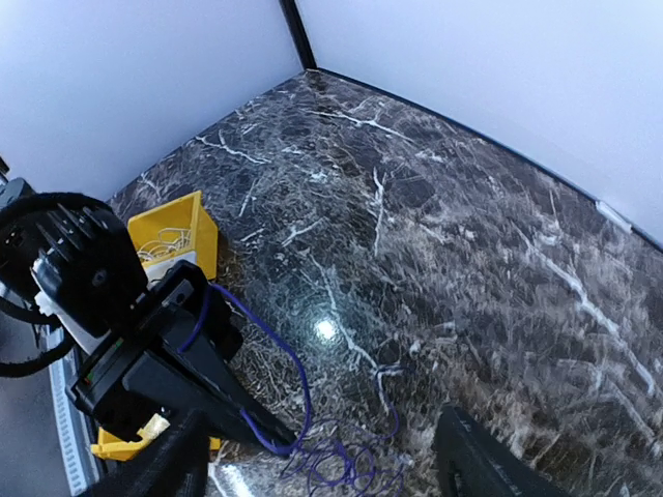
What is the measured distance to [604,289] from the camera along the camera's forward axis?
12.78 inches

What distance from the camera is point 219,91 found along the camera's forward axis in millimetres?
821

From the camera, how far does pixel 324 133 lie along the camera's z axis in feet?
2.111

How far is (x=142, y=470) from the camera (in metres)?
0.065

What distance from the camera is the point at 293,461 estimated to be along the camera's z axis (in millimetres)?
320

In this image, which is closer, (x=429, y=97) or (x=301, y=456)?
(x=301, y=456)

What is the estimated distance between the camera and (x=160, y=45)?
26.23 inches

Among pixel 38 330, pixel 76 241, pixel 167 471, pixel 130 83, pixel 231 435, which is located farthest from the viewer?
pixel 130 83

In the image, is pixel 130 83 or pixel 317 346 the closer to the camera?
pixel 317 346

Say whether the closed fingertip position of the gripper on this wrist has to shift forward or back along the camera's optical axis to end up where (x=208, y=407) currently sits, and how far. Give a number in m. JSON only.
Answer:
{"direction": "forward", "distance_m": 0.043}

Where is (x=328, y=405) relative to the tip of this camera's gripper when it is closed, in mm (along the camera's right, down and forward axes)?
(7, 112, 254)

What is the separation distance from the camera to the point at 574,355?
29.8cm

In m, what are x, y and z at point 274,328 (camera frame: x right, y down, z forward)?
(-0.058, 0.097, 0.423)

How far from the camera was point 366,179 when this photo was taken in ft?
1.758

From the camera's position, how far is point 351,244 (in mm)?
468

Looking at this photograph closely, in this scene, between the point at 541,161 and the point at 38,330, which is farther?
the point at 38,330

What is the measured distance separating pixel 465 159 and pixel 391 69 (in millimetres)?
284

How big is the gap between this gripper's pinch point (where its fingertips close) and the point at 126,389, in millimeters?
95

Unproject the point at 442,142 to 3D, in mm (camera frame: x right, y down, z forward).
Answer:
(199, -176, 544)

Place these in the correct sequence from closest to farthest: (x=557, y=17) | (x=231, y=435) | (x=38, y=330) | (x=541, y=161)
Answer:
(x=231, y=435) < (x=557, y=17) < (x=541, y=161) < (x=38, y=330)

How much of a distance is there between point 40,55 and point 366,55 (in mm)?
719

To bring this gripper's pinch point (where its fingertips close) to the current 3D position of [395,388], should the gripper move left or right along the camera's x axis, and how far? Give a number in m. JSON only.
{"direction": "right", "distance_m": 0.075}

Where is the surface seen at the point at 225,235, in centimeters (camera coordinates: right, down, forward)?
(-15.2, -2.2, 54.8)

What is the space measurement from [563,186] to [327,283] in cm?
36.5

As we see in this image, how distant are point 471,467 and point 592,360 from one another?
329mm

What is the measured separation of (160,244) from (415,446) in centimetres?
47.7

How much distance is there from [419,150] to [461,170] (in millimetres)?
83
